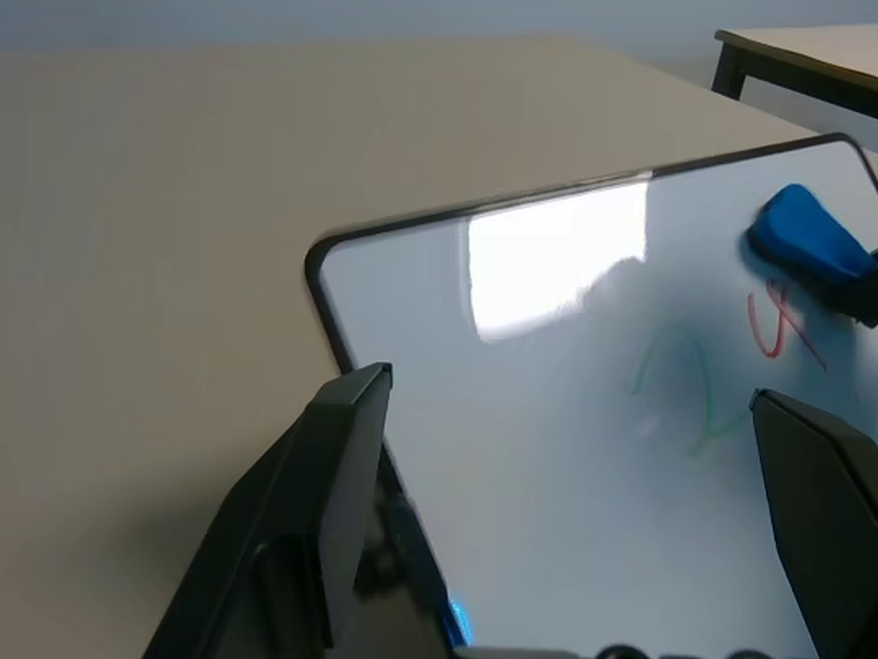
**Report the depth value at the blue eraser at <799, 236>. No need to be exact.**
about 19 centimeters

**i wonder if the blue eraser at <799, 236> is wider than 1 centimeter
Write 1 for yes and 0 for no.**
1

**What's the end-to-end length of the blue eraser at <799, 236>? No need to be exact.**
about 3 centimeters

